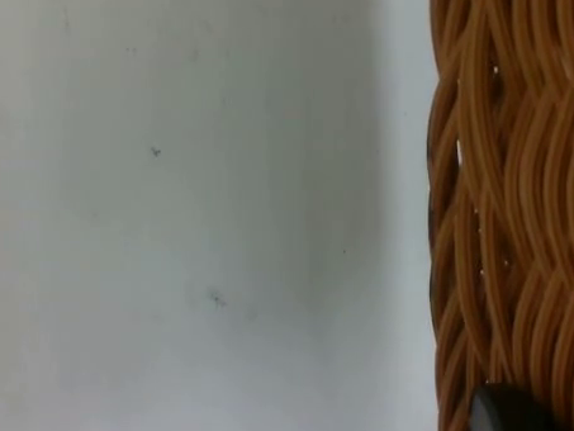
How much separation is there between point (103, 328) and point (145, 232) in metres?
0.037

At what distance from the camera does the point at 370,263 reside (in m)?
0.335

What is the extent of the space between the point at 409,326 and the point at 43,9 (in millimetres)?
202

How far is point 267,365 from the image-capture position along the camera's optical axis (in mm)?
307

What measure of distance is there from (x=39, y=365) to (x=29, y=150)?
7.1 centimetres

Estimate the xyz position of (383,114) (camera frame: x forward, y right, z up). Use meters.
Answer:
(0.338, 0.041, 0.043)

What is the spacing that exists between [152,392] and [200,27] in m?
0.134

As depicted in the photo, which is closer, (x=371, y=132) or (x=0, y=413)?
(x=0, y=413)

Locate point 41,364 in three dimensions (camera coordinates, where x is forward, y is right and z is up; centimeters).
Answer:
(25.5, -8.2, -5.0)

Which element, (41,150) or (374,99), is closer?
(41,150)

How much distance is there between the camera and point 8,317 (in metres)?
0.249

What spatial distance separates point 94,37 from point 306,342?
145 mm

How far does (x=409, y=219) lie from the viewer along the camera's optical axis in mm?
348

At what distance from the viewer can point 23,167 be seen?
25.0 centimetres

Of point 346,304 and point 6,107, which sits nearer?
point 6,107

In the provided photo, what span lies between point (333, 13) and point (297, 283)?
11.1cm

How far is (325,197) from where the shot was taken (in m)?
0.319

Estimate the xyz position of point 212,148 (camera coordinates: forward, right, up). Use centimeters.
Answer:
(28.9, -2.8, 2.5)

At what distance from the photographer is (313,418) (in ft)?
1.052

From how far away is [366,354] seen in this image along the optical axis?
33.5 centimetres

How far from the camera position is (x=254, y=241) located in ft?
0.986
